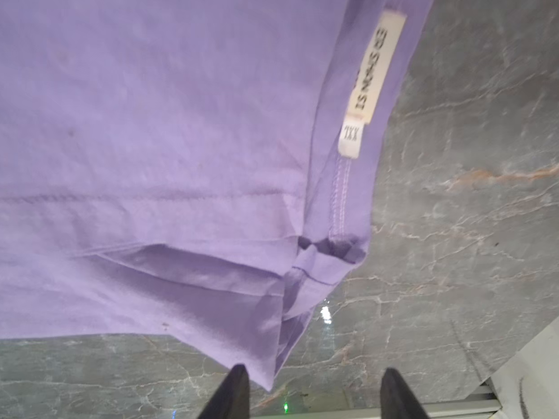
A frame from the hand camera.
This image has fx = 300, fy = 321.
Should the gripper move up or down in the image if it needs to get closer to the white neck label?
up
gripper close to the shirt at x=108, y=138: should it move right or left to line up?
left
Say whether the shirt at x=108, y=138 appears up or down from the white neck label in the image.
down
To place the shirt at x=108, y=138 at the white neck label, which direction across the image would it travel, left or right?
right
